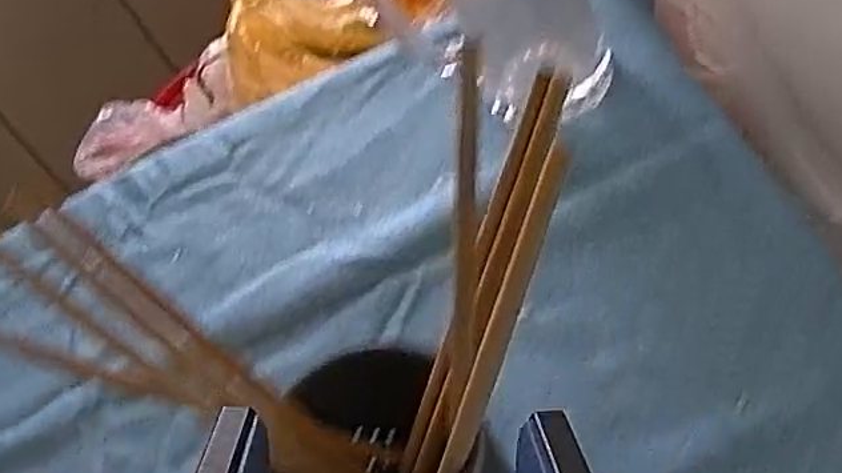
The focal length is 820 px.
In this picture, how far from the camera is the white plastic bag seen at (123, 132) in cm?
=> 96.8 cm
